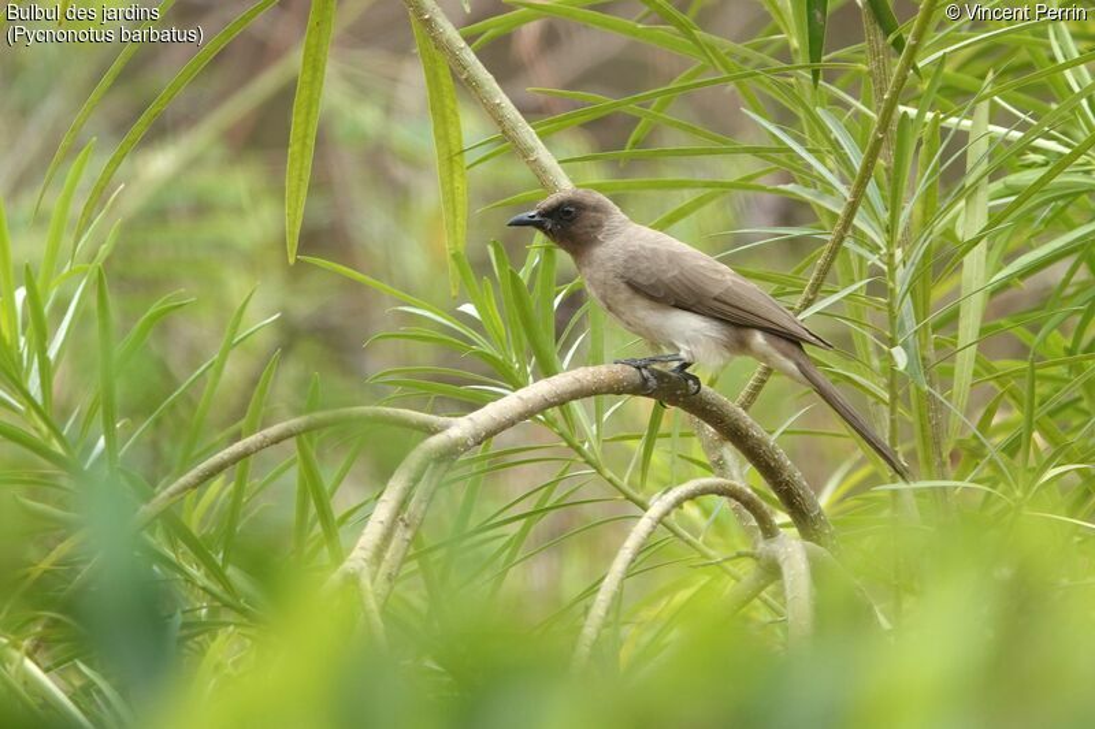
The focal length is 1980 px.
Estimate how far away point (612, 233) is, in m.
1.10
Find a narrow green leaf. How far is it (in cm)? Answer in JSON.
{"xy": [972, 266], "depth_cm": 74.1}
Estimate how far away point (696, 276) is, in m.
1.04
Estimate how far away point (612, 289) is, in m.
1.04
